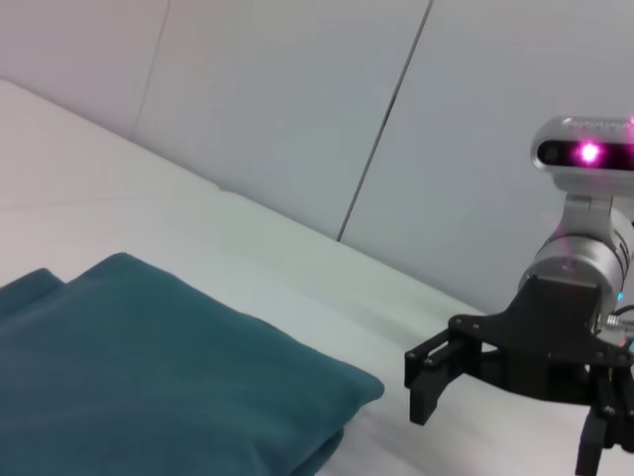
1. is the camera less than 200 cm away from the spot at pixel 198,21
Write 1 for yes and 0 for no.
1
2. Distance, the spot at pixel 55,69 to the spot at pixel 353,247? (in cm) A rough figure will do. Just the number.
57
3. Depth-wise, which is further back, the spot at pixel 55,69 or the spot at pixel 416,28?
spot at pixel 55,69
